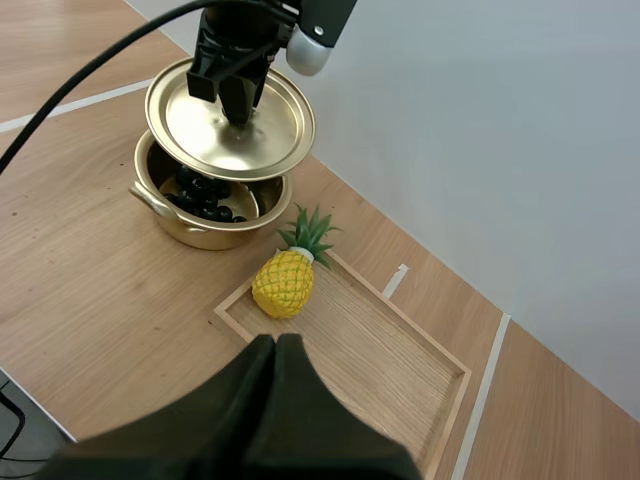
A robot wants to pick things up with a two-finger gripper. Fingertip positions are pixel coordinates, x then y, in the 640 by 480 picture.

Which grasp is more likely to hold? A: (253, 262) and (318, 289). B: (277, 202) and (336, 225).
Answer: A

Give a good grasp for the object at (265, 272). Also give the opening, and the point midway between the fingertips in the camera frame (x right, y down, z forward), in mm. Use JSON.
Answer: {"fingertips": [[269, 255], [316, 298]], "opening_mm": 68, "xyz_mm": [-32, 35, 413]}

